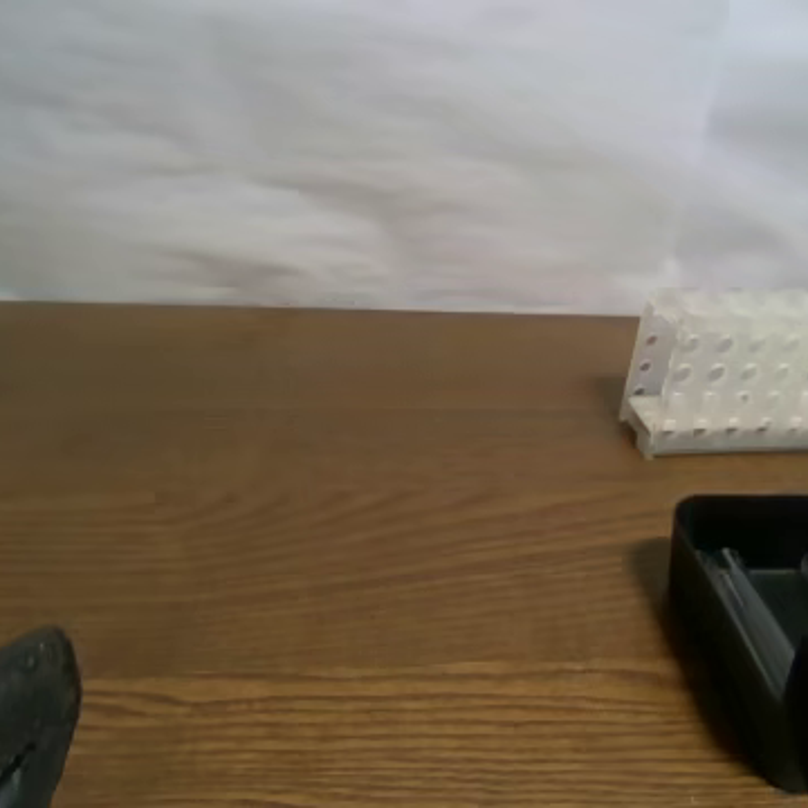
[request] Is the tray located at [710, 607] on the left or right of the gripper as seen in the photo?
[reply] Right.
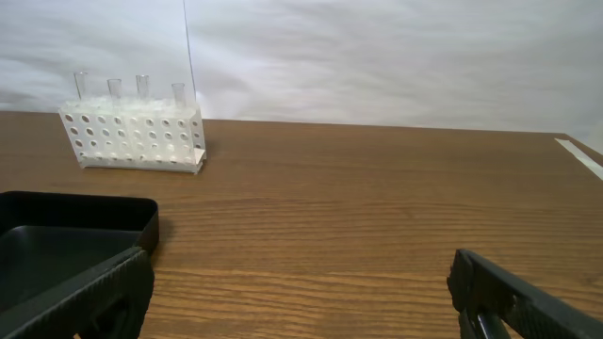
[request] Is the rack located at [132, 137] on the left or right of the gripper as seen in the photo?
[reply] Left.
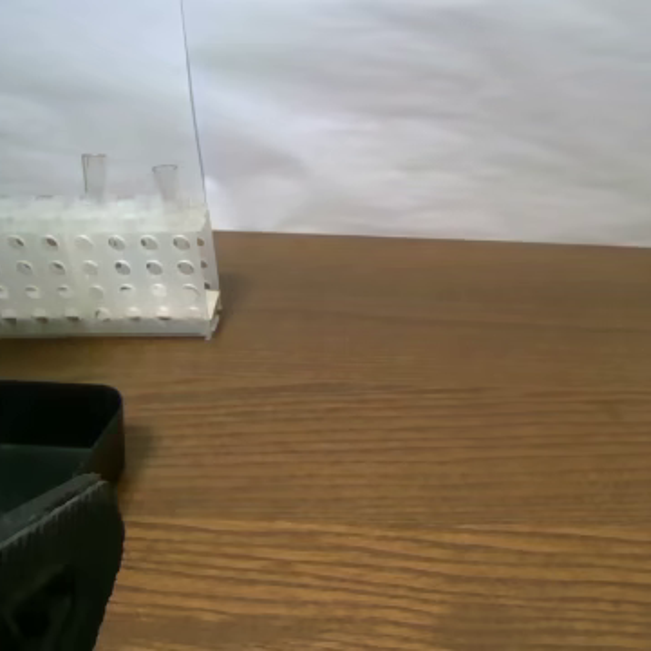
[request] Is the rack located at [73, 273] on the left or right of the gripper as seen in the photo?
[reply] Left.
